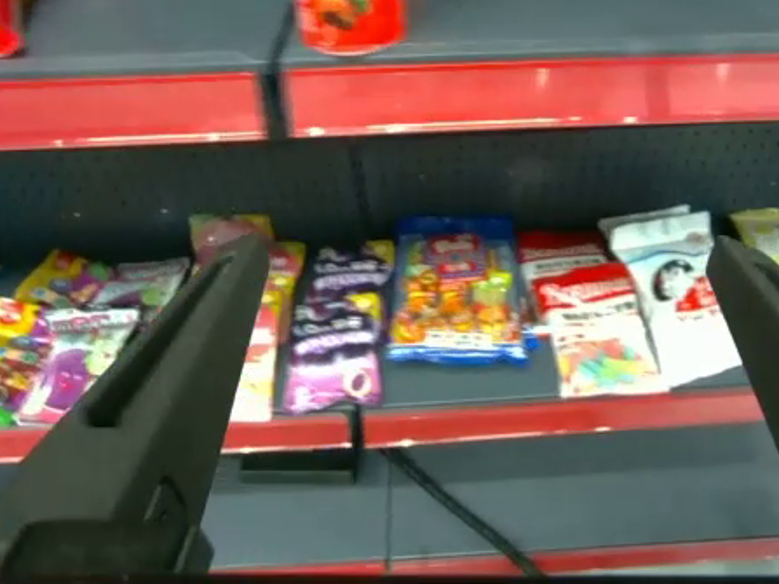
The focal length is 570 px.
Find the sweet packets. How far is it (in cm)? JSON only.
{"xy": [450, 288], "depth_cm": 70.2}
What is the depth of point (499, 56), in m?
0.338
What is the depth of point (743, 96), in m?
0.352
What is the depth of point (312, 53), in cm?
34.0
